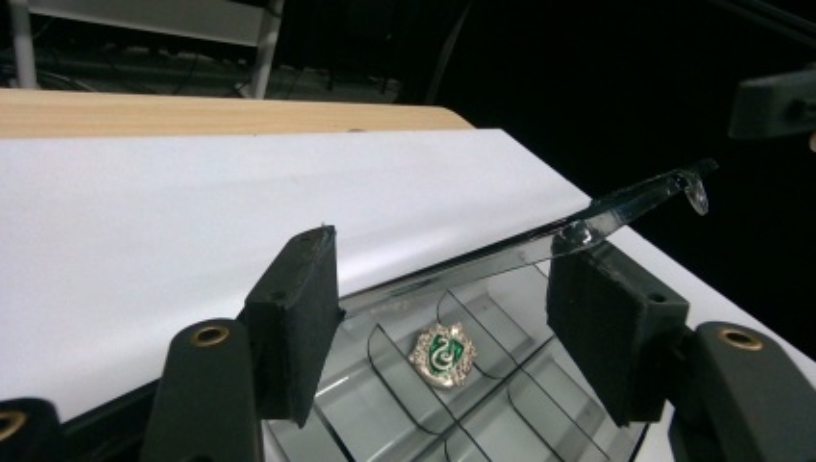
**Can I get the width of the metal crest badge? In cm, please. Number only.**
3.3

